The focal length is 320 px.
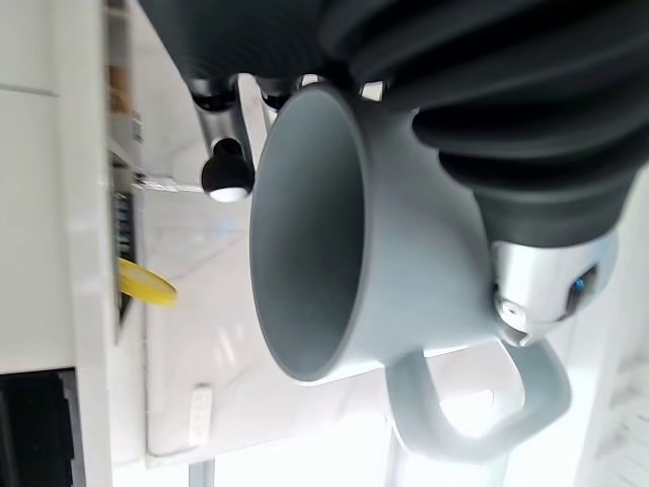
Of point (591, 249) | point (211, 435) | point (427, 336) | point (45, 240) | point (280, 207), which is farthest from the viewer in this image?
point (211, 435)

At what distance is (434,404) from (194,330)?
103.6 centimetres

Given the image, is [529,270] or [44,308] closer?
[529,270]

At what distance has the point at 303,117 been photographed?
100 mm

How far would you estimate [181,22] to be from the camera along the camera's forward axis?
2.37 inches

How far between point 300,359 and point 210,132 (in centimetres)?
9.2

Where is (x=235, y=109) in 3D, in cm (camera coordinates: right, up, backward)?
(-3.5, 5.7, -11.9)

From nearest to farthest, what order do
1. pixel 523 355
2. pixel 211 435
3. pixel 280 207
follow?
pixel 523 355
pixel 280 207
pixel 211 435

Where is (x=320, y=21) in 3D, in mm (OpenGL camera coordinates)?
(-2, 42, -56)

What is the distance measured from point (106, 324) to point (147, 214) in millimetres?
541

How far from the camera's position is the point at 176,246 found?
3.093ft

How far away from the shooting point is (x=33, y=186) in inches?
15.90

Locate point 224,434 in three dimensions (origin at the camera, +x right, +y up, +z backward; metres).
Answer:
(-0.361, -0.600, -1.080)

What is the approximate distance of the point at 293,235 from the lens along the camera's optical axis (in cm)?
13.6

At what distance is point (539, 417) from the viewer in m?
0.096

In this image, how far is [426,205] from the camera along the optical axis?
7.6 cm

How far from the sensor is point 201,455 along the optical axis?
104.0cm

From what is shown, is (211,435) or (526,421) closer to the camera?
(526,421)

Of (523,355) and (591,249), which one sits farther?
(523,355)

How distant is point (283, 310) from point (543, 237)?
0.094m

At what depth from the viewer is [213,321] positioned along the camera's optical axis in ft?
3.333

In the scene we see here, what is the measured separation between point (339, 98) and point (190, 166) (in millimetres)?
977

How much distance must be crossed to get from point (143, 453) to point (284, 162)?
3.960 ft
